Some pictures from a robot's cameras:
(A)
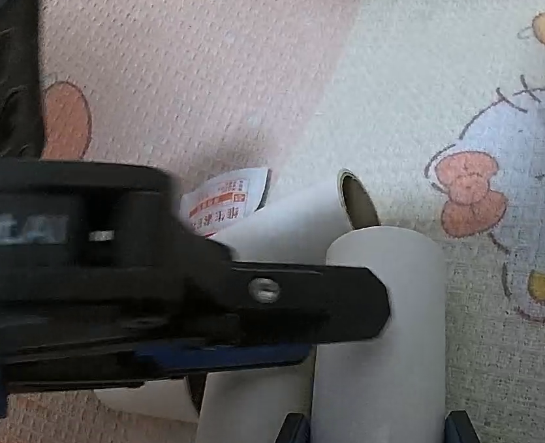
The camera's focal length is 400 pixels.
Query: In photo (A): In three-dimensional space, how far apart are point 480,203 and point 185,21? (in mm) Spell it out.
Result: two hundred sixty-two millimetres
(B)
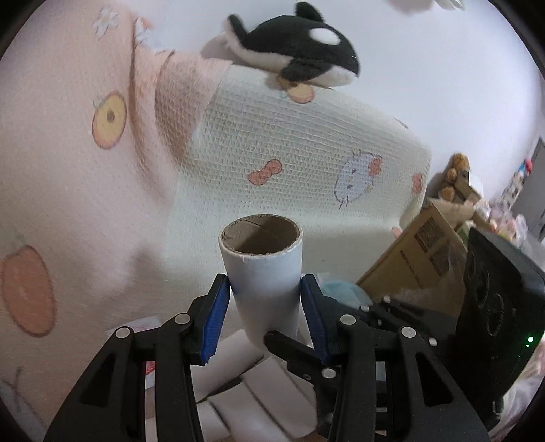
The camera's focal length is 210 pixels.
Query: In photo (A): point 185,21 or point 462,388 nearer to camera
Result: point 462,388
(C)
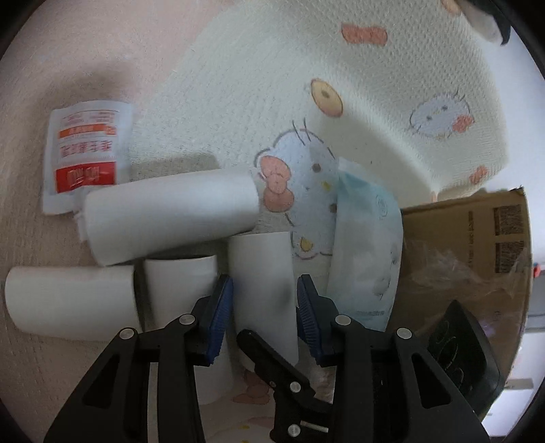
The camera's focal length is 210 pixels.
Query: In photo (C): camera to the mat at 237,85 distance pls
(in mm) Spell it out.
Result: one hundred sixty-three millimetres
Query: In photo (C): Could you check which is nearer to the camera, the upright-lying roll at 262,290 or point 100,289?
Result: point 100,289
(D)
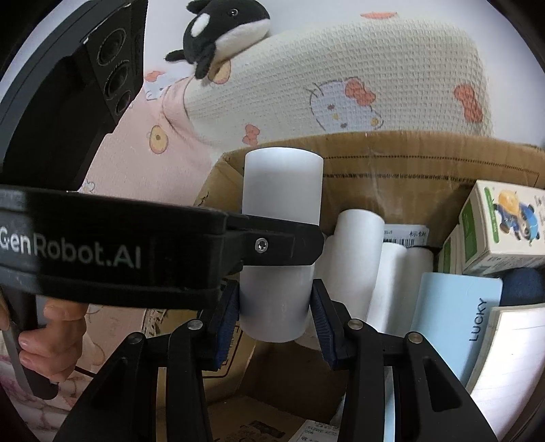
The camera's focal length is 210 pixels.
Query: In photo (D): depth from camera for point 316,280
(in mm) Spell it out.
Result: one hundred thirteen millimetres
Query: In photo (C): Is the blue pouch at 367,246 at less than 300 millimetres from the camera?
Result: yep
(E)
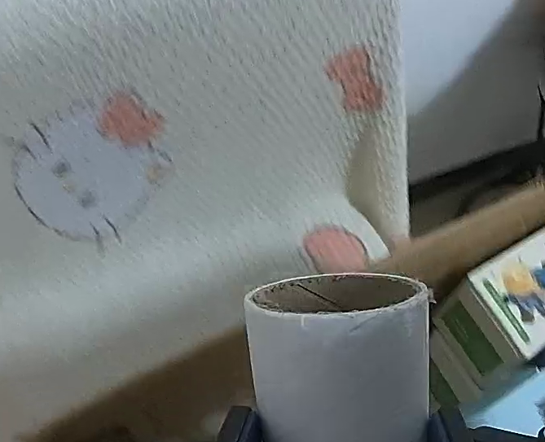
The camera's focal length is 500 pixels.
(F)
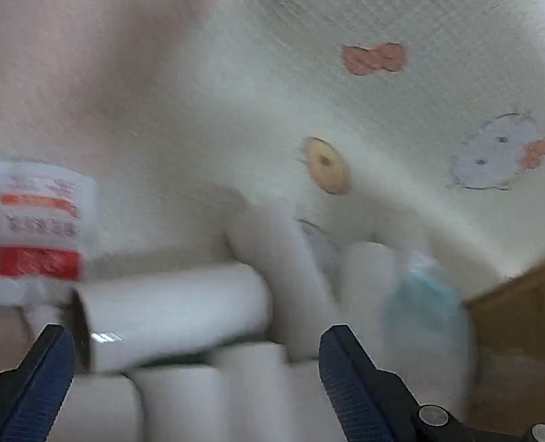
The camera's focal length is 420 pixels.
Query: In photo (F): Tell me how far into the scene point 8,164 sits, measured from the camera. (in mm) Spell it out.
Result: one hundred eighty-four millimetres
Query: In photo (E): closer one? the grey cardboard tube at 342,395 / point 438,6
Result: the grey cardboard tube at 342,395
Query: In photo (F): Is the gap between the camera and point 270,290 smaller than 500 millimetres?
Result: yep
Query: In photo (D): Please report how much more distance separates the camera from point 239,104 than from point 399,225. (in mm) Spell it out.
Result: one hundred sixty millimetres
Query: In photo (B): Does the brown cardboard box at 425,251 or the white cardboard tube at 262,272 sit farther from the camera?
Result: the brown cardboard box
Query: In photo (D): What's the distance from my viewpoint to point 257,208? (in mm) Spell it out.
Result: eighty-eight millimetres
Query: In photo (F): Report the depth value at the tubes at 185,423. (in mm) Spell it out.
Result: one hundred seventy-three millimetres
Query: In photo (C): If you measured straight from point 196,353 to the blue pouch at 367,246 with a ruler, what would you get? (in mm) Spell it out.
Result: one hundred fifty-four millimetres
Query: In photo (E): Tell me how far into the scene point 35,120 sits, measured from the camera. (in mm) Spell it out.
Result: two hundred sixty-five millimetres
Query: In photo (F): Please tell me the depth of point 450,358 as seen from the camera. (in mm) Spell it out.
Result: two hundred seventy-five millimetres
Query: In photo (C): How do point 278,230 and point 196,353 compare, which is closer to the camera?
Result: point 196,353
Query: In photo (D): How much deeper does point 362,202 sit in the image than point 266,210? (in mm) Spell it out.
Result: seventy millimetres
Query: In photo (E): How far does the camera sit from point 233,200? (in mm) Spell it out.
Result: four hundred millimetres
